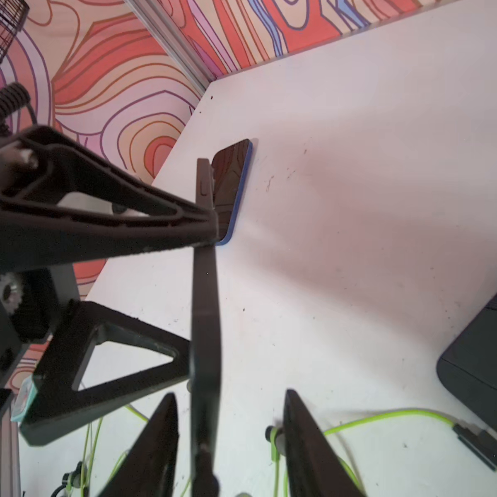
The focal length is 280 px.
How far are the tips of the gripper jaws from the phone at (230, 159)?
34.0cm

